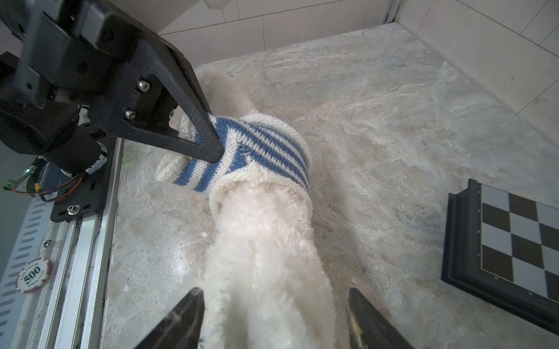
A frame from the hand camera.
<question>Can you estimate how far the striped shirt at (265, 151) is from the teddy bear at (263, 241)?
A) 15.7 centimetres B) 5.9 centimetres C) 9.7 centimetres</question>
<answer>B</answer>
<question>How far back from the lens is the striped shirt at (265, 151)?
A) 6.8 centimetres B) 14.3 centimetres C) 30.1 centimetres D) 3.2 centimetres</question>
<answer>B</answer>
<question>Please tell me the depth of pixel (105, 250) as seen from the camera.
A) 70.8 centimetres B) 28.0 centimetres C) 44.5 centimetres</question>
<answer>B</answer>
<question>hey which is further back, the teddy bear at (263, 241) or pixel (429, 167)
A) the teddy bear at (263, 241) B) pixel (429, 167)</question>
<answer>B</answer>
<question>camera-to-pixel (95, 161) minus camera-to-pixel (92, 52)?
A) 22.0 centimetres B) 31.6 centimetres</question>
<answer>A</answer>
<question>Let me know the depth of pixel (447, 253).
A) 3.7 centimetres B) 6.9 centimetres C) 24.5 centimetres D) 13.0 centimetres</question>
<answer>C</answer>
<question>What's the distance between pixel (429, 167) and pixel (459, 81)?
A) 24.6 centimetres B) 52.7 centimetres C) 242.3 centimetres D) 113.0 centimetres</question>
<answer>A</answer>
